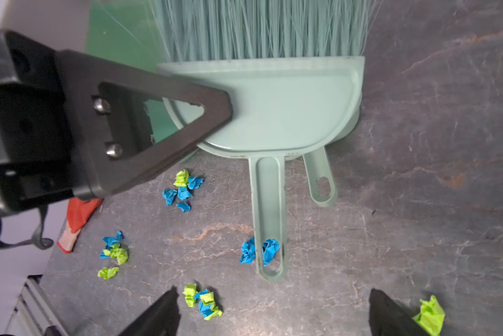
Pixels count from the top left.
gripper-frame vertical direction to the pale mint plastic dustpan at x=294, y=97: up
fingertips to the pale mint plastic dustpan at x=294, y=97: 10 centimetres
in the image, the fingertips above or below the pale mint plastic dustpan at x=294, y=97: below
